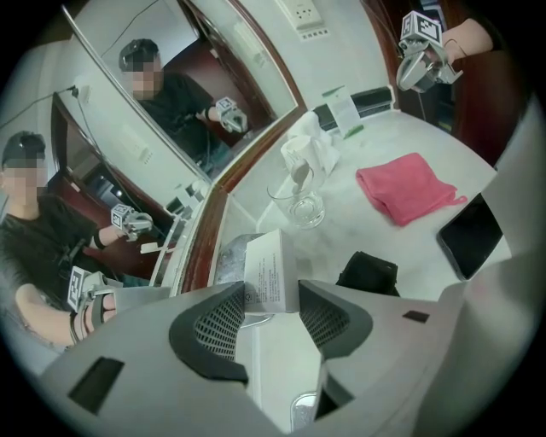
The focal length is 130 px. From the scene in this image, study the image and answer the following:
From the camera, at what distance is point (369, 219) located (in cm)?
17.7

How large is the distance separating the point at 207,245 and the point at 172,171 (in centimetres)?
52.8

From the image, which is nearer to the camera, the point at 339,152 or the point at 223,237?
the point at 223,237

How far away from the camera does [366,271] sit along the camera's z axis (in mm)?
105

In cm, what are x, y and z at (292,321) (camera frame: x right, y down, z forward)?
(3.2, 14.8, 15.0)

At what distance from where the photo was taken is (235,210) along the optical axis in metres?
0.239

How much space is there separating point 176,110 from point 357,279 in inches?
13.22

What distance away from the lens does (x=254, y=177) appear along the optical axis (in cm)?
26.1

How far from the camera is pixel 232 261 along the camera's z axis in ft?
0.491

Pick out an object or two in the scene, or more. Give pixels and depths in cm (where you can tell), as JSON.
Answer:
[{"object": "small black pouch", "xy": [368, 276], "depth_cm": 10.2}, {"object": "clear drinking glass", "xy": [299, 205]}, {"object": "pink cloth", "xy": [404, 188]}, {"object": "dark phone", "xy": [470, 235]}, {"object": "silvery soap dish", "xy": [226, 255], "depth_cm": 15.9}]

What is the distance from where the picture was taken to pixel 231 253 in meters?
0.158

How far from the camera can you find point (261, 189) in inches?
11.01

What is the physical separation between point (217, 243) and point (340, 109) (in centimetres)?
46.0

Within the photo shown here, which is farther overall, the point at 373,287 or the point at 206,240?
the point at 206,240

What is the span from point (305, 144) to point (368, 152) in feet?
0.619

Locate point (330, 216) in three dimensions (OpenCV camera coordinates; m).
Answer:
(0.110, 0.000, 0.219)

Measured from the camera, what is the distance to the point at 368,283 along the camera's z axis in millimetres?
98

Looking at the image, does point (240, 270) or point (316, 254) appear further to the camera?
point (316, 254)
